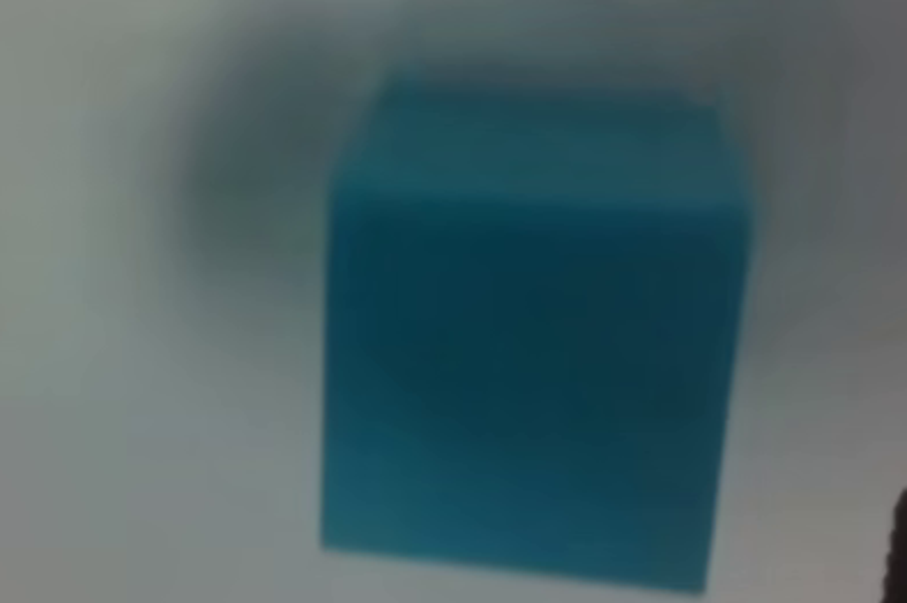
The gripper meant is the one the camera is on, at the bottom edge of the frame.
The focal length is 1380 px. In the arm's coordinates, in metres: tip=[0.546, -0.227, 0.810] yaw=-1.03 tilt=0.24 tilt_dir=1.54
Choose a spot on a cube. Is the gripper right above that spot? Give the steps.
Cube: pixel (530, 332)
Going straight down, the gripper lands at: (358, 467)
Error right in the picture ≈ 0.016 m
Error up in the picture ≈ 0.016 m
Picture right, in the arm's axes = (cos(yaw), sin(yaw)) = (cos(-1.03), sin(-1.03)) = (0.515, -0.857)
Picture up, in the arm's axes = (-sin(yaw), cos(yaw)) = (0.857, 0.515)
Move = error right · picture right + error up · picture up = 0.016 · (0.515, -0.857) + 0.016 · (0.857, 0.515) = (0.022, -0.005) m
New position = tip + move = (0.546, -0.227) + (0.022, -0.005) = (0.568, -0.232) m
Distance to move = √(0.022² + (-0.005)²) = 0.023 m
Lined up (within 0.02 m)? 0.023 ≥ 0.02, so no
